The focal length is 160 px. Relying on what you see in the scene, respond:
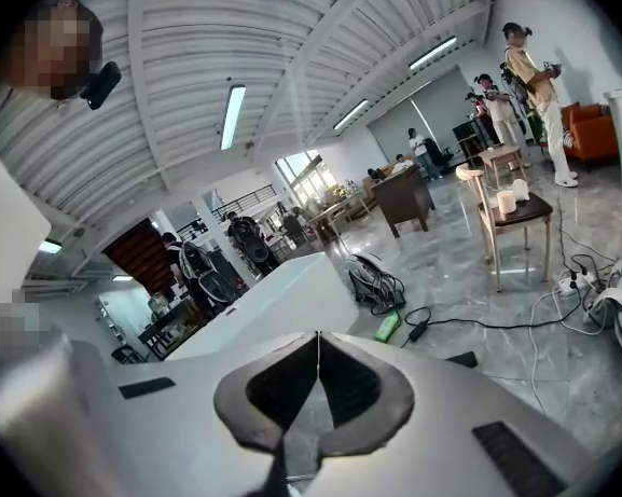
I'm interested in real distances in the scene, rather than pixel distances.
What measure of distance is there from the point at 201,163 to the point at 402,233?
382.6cm

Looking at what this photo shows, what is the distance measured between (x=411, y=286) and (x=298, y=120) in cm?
396.1

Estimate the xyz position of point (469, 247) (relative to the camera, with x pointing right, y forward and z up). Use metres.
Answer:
(1.300, 1.006, 0.013)

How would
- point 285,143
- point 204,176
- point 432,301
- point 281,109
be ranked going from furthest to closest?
point 285,143, point 204,176, point 281,109, point 432,301

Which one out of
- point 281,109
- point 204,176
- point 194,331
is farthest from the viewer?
point 204,176

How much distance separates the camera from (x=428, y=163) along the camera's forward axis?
3.482m

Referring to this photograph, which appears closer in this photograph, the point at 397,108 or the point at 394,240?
the point at 394,240

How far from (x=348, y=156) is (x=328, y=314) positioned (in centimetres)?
491.9

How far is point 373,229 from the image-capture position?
2.935m

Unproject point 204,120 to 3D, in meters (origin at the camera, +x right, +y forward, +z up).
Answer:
(-1.574, 1.784, 1.868)

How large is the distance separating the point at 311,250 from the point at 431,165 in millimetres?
3968

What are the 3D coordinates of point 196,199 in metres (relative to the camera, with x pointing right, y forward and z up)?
(-2.277, 2.821, 0.965)

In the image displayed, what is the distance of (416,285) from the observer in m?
1.087

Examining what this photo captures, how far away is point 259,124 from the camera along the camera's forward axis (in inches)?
102.50

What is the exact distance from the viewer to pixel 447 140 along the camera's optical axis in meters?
3.098

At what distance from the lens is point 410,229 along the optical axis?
78.59 inches

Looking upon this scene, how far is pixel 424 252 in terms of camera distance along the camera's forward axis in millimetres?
1373

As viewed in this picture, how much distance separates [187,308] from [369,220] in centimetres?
416.4

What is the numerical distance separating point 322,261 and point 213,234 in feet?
9.063

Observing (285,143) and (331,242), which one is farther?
(285,143)

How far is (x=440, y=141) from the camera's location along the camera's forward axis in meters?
3.253

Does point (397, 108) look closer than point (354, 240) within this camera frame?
No

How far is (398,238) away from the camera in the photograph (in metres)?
1.962
